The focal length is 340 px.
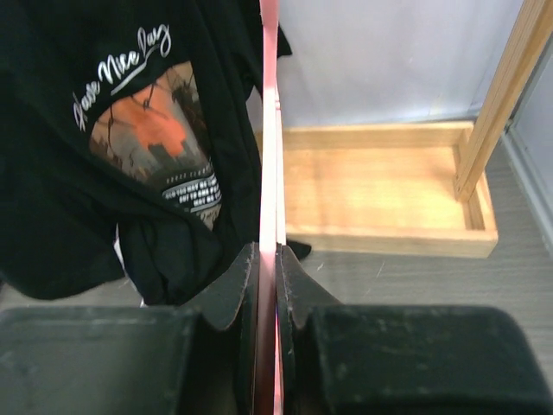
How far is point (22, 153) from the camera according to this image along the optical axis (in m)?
0.29

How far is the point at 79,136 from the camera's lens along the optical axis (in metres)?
0.31

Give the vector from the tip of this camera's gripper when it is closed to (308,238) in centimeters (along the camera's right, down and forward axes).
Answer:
(6.0, 2.4, 38.1)

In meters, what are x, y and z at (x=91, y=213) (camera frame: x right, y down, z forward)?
(-0.185, 0.002, 0.346)

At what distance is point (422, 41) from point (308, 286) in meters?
0.62

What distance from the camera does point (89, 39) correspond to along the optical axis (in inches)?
12.78

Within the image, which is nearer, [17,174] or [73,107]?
[17,174]

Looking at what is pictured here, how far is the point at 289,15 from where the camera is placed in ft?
1.81

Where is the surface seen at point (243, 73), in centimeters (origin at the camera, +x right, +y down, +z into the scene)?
(-4.1, -19.7, 48.2)

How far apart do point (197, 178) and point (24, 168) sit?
194 mm

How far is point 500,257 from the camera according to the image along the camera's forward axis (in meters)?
0.49

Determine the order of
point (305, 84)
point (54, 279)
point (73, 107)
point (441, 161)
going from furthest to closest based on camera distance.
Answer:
point (305, 84)
point (441, 161)
point (54, 279)
point (73, 107)

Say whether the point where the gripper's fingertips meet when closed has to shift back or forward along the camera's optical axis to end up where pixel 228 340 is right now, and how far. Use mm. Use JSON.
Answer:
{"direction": "back", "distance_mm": 97}

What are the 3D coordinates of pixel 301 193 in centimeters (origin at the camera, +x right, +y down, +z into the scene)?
(5.5, -3.3, 62.5)

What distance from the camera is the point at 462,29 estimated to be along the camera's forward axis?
1.822ft

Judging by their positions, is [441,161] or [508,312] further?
[441,161]

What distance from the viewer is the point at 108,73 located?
34.7cm

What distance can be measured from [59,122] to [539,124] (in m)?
0.73

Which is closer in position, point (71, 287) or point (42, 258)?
point (42, 258)

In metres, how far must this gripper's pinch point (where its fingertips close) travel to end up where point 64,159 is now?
0.25

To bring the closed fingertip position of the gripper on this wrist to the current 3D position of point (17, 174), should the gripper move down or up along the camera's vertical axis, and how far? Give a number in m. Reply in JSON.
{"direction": "up", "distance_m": 0.050}

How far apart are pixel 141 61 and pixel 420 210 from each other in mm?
459

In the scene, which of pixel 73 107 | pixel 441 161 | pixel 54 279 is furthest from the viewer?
pixel 441 161

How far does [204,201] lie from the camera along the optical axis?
1.494 feet

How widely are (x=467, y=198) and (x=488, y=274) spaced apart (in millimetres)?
123

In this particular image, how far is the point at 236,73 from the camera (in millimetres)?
463

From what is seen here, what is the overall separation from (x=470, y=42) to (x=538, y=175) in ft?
0.85
